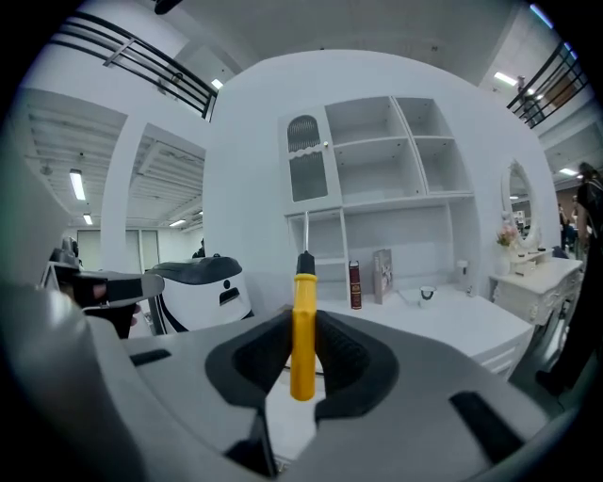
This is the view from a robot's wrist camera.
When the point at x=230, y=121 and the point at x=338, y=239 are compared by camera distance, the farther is the point at x=230, y=121.
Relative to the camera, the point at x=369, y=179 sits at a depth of 816 millimetres.
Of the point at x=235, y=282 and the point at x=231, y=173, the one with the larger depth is the point at x=231, y=173.
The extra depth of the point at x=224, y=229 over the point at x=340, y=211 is 609 millimetres.
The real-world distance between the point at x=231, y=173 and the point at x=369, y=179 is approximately 1233 millimetres.
